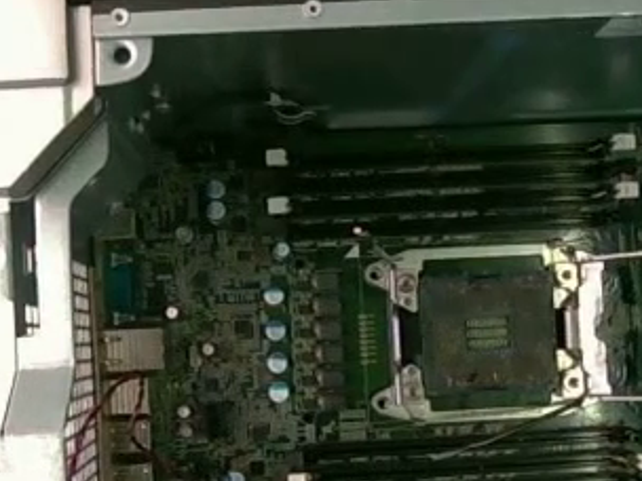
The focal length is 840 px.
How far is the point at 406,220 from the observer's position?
368 millimetres

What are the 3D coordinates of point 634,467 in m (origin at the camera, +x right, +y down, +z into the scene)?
(0.133, 0.096, 0.353)

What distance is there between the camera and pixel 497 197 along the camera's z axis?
371 millimetres

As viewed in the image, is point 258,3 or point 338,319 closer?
point 258,3

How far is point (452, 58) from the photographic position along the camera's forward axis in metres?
0.265

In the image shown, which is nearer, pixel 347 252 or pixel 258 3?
pixel 258 3

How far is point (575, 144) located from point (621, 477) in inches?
5.73

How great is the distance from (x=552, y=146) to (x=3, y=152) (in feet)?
0.795

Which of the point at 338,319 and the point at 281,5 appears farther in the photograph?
the point at 338,319

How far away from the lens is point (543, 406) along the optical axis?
1.188ft

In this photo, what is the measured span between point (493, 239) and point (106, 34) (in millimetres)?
207

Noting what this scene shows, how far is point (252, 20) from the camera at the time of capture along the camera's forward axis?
0.220 metres

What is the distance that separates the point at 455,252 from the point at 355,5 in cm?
16.6

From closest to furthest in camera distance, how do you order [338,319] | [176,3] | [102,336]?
[176,3] < [102,336] < [338,319]

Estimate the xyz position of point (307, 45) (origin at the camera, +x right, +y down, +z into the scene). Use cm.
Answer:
(-0.4, -5.4, 24.0)

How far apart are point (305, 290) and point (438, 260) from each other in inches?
2.33

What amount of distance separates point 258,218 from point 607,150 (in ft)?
0.497

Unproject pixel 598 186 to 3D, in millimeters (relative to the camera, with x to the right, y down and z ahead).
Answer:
(120, -23, 372)

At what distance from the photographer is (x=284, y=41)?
9.16 inches

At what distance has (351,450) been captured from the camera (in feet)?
1.157

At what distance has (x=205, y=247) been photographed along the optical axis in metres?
0.362

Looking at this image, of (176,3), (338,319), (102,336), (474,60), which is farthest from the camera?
(338,319)

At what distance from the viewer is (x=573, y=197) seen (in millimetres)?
372
